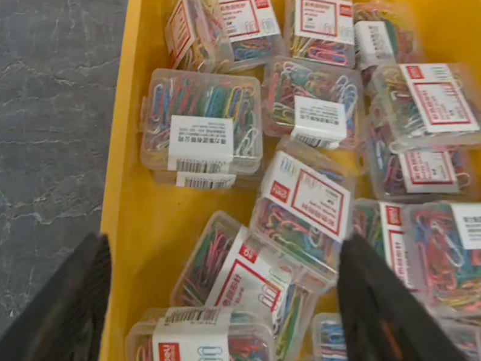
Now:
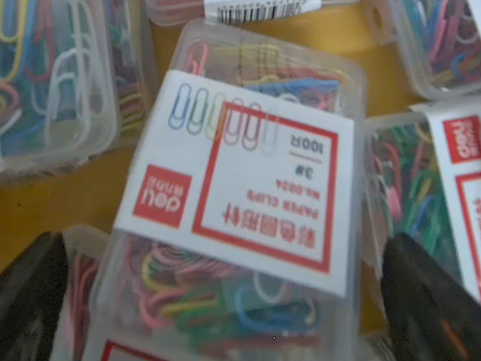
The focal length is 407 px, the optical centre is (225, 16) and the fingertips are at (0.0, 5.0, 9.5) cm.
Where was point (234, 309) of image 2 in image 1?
[302, 239]
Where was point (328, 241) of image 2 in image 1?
[338, 226]
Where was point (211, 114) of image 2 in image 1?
[296, 171]
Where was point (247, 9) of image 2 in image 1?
[308, 137]
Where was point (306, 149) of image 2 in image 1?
[331, 195]
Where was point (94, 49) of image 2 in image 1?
[256, 132]
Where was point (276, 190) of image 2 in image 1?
[320, 204]
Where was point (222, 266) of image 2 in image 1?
[299, 224]
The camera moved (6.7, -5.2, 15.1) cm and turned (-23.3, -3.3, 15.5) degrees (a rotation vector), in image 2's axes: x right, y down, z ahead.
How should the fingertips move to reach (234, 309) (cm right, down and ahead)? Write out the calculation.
Match in image 1: (302, 239)
Lens distortion: small
With the camera's turn undone = (302, 239) rotated by (23.3, 3.3, -15.5) degrees = (347, 30)
Disparity in y = 30 - 309 = -279 px
Pixels from centre = 30 - 16 = 14 px
Depth = (focal length × move down - pixels from centre × move ahead) / disparity = (407 × (-5.2) - 14 × 15.1) / (-279) = (-2116.4 - 211.4) / (-279) = -2327.8 / (-279) = 8.3 cm
Right of the camera ≈ 0.2 cm
Down from the camera ≈ 5.6 cm
Offset = (right, down, depth) - fingertips = (0.2, 5.6, 8.3) - (0.0, 5.0, 9.5) = (0.2, 0.6, -1.2) cm
Would closing now pinch that exact spot? yes
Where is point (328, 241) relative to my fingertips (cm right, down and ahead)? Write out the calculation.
Match in image 1: (338, 226)
Lens distortion: small
With the camera's turn undone = (338, 226) rotated by (23.3, 3.3, -15.5) degrees = (378, 12)
Disparity in y = 12 - 241 = -229 px
Pixels from centre = 12 - 16 = -4 px
Depth = (focal length × move down - pixels from centre × move ahead) / disparity = (407 × (-5.2) - (-4) × 15.1) / (-229) = (-2116.4 - (-60.4)) / (-229) = -2056 / (-229) = 9.0 cm
Right of the camera ≈ 2.3 cm
Down from the camera ≈ 4.7 cm
Offset = (right, down, depth) - fingertips = (2.3, 4.7, 9.0) - (0.0, 5.0, 9.5) = (2.3, -0.3, -0.5) cm
Would closing now pinch that exact spot? maybe
